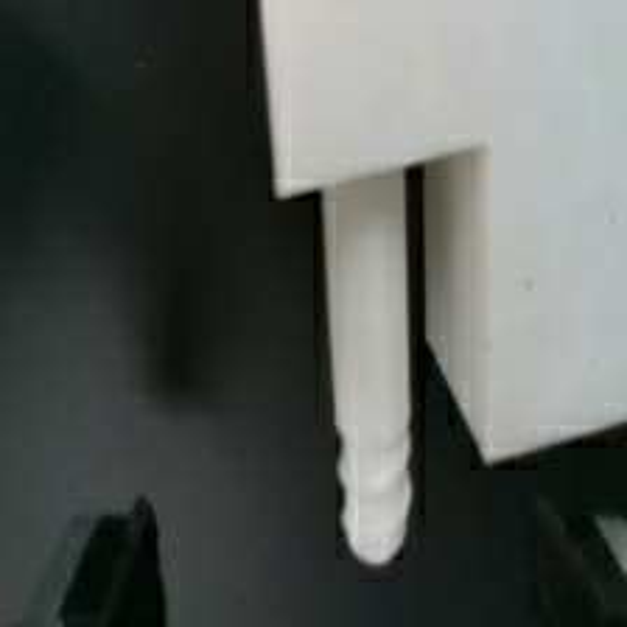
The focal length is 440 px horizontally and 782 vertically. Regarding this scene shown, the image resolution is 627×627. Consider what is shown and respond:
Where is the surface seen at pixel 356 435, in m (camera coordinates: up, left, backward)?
(-0.013, -0.007, -0.082)

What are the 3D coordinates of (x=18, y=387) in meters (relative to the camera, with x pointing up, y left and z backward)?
(-0.010, 0.065, -0.096)

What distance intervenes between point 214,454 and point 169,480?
11 millimetres

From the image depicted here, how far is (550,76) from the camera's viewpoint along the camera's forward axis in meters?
0.06

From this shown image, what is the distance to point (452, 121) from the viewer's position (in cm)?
6.3

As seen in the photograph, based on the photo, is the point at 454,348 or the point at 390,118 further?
the point at 454,348

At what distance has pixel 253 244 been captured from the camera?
0.312ft

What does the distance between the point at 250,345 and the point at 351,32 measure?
52 mm

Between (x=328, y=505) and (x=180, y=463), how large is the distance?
0.04 meters

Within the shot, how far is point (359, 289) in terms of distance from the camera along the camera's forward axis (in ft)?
0.25

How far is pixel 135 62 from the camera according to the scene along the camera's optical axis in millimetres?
85

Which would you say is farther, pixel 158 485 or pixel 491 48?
pixel 158 485

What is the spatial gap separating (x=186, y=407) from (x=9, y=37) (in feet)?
0.17

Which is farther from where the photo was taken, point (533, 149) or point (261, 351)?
point (261, 351)

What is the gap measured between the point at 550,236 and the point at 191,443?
0.253 feet

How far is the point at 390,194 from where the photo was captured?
0.07 metres

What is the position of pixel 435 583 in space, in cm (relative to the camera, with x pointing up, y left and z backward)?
(-4.1, -3.1, -11.8)

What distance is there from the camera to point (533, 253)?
69 millimetres

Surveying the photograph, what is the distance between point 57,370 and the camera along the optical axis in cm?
9.6

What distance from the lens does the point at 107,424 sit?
99 mm

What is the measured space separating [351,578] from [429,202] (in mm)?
58
